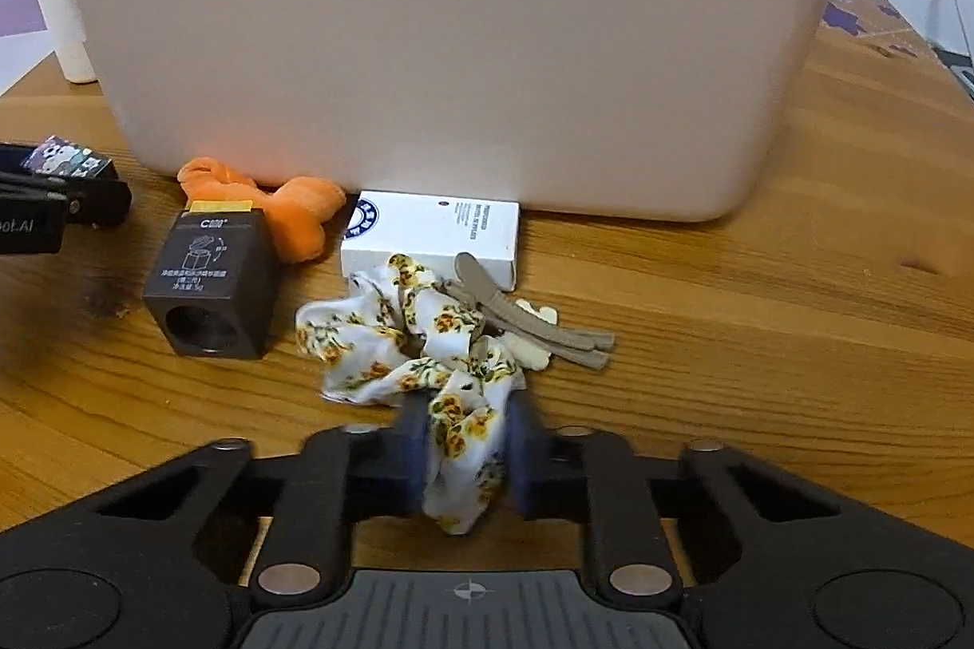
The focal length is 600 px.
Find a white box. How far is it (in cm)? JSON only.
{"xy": [430, 228], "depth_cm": 20.1}
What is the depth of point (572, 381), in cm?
17.7
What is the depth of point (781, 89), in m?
0.168
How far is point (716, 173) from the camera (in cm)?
19.2
